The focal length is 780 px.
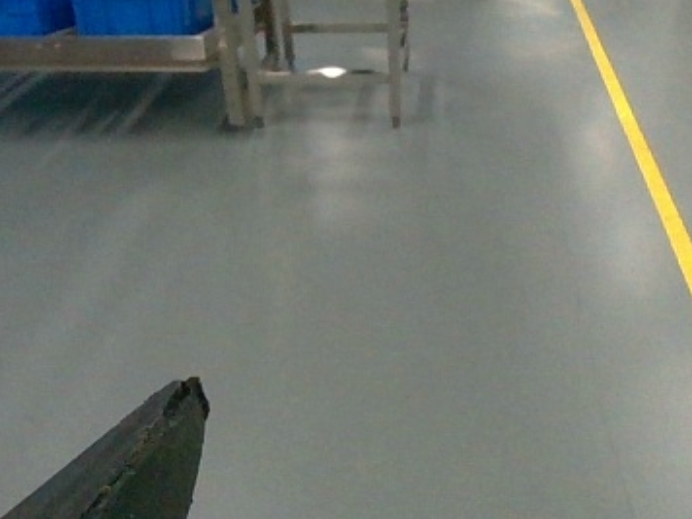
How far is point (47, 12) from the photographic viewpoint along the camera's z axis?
2511 millimetres

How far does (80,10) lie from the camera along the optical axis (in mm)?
2406

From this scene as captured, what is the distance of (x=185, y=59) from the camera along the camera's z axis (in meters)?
2.413

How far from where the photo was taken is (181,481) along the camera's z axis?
9.7 centimetres

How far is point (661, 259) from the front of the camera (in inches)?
74.01

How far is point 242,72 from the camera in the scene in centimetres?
263.1
